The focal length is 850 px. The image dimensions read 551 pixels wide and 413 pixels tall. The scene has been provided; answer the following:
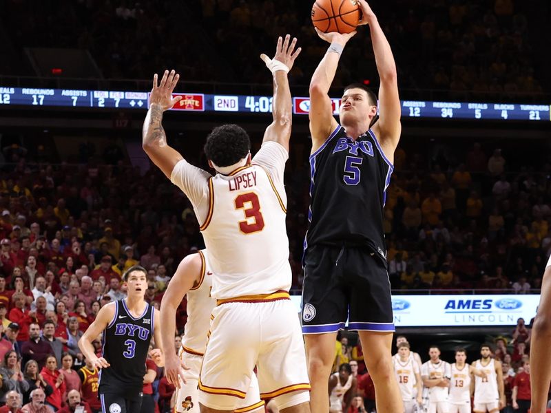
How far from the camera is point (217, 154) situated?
4816mm

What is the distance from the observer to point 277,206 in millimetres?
4867

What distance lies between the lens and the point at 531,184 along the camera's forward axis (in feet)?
75.5

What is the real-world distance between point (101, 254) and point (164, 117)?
641cm

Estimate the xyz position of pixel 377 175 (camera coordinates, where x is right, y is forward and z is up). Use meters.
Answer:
(0.64, 5.34, 0.19)

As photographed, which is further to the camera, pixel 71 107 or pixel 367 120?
pixel 71 107

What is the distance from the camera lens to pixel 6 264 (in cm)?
1453

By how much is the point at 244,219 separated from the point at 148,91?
50.1ft

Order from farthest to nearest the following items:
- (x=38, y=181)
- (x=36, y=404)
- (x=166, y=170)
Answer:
(x=38, y=181)
(x=36, y=404)
(x=166, y=170)

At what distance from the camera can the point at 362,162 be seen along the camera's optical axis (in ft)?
17.5

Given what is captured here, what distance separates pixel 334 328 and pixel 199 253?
6.16ft

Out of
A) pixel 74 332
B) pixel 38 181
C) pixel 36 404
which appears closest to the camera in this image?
pixel 36 404

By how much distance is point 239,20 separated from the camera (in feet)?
75.9

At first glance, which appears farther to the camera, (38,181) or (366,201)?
(38,181)

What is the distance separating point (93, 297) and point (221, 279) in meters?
9.91

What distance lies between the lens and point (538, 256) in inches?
821

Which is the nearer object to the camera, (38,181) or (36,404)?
(36,404)

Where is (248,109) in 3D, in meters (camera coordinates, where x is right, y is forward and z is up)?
(-0.62, 19.83, 2.28)

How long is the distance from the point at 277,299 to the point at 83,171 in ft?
52.2

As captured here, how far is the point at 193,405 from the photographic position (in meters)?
6.87

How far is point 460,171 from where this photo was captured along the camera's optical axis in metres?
23.2

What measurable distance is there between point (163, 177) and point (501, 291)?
27.6 feet

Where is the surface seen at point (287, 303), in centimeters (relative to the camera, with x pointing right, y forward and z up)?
(7, 487, -56)
